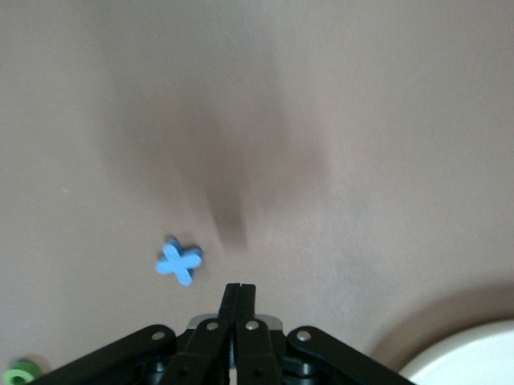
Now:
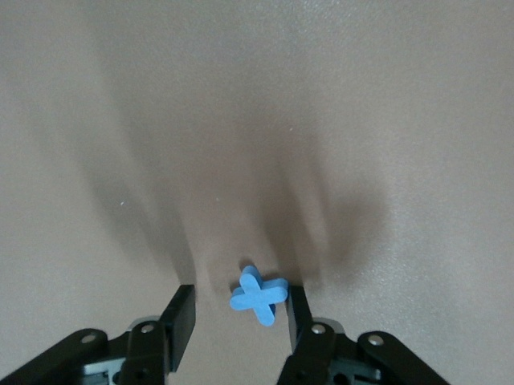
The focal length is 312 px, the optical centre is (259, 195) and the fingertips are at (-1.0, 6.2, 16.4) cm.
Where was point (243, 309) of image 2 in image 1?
[167, 273]
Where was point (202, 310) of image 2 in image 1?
[133, 274]
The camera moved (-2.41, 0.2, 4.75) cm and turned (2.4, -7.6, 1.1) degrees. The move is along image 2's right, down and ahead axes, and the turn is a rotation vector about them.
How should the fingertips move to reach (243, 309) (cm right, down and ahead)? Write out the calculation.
In image 1: (167, 273)
Lens distortion: small
Without the rotation = (167, 273) rotated by (-2.4, 7.6, -1.1) degrees = (211, 286)
Parallax in x = 211 − 243 = -32 px
Pixels from centre = 211 − 259 = -48 px
Depth = (focal length × move right − pixels from centre × move ahead) / parallax = (312 × (-2.41) − (-48) × 4.75) / (-32) = (-751.92 − (-228)) / (-32) = -523.92 / (-32) = 16.4 cm
Right of the camera = (x − centre x) × depth / focal length = (243 − 259) × 16.4 / 312 = -0.8 cm
Down from the camera = (y − centre y) × depth / focal length = (309 − 195) × 16.4 / 312 = 6.0 cm
From the fingertips = (right, down, depth) − fingertips = (-0.8, 6.0, 16.4) − (-1.0, 6.2, 16.4) = (0.2, -0.2, 0.0) cm
If I closed now, would that point be between the fingertips? yes
